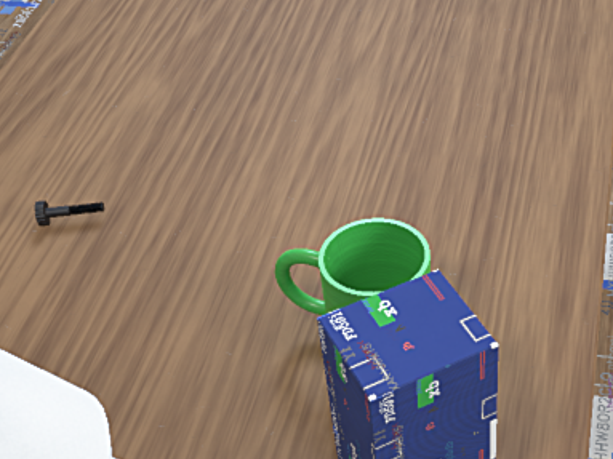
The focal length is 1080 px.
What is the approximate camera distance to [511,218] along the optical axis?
787 mm

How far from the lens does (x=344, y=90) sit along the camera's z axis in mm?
928

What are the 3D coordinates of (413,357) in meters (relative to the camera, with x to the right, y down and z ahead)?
(0.053, 0.064, 0.533)

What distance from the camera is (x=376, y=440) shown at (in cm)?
53.9

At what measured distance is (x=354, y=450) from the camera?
59.1 centimetres

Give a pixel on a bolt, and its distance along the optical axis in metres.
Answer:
[58, 211], 0.828 metres

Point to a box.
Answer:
(412,395)

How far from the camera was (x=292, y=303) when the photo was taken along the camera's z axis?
2.451 feet

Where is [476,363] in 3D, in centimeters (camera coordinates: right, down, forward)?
(8.5, 6.8, 53.5)

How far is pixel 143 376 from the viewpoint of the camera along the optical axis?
71.2 centimetres

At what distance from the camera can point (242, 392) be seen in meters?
0.693

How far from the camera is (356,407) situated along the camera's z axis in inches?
21.63
